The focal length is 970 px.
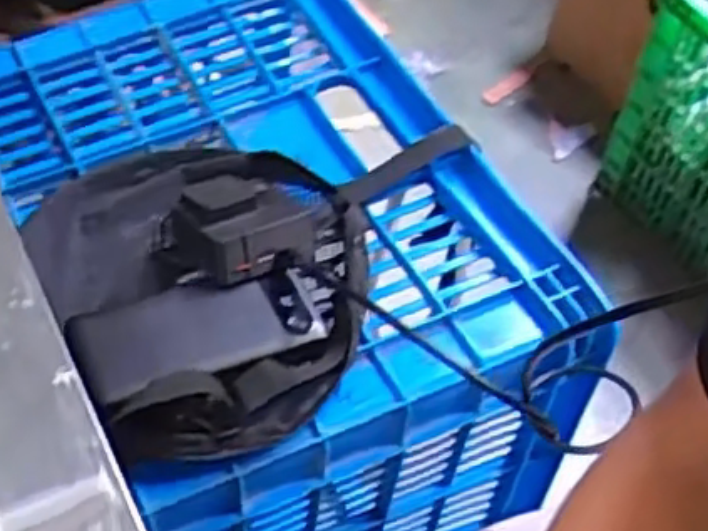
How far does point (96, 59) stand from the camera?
0.781 meters

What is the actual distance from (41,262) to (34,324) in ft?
0.565

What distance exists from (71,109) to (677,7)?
865mm

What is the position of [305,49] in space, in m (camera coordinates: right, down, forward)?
(-0.042, -0.177, 0.806)

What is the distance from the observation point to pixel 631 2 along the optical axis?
1.598 m

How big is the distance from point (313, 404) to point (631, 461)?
0.218 m

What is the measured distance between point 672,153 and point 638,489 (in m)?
1.089

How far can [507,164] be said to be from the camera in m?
1.697

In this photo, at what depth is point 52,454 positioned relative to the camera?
451mm

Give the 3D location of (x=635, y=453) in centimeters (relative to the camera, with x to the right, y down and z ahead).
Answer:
(11.5, 7.8, 42.5)

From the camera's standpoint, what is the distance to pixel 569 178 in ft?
5.541

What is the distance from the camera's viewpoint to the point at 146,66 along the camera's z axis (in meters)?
0.784

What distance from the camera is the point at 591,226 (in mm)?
1557

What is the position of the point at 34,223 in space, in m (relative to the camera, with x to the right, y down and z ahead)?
(-0.226, -0.030, 0.661)

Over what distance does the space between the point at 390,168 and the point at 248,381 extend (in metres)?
0.218

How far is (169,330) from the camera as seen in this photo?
0.584 metres

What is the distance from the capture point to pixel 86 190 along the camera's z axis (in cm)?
67.4

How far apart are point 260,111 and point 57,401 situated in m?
0.359
